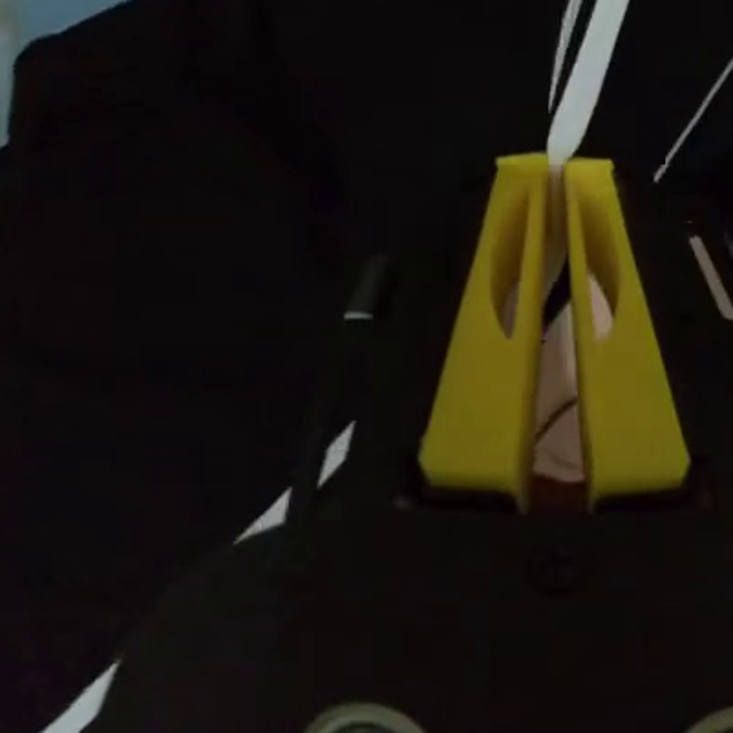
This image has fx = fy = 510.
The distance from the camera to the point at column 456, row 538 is 6.1 cm.
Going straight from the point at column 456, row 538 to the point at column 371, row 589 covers 1.1 cm.
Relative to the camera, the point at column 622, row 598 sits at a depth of 5.1 cm.
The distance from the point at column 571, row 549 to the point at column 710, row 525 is 1.6 cm.
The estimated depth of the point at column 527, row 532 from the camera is 5.9 cm.
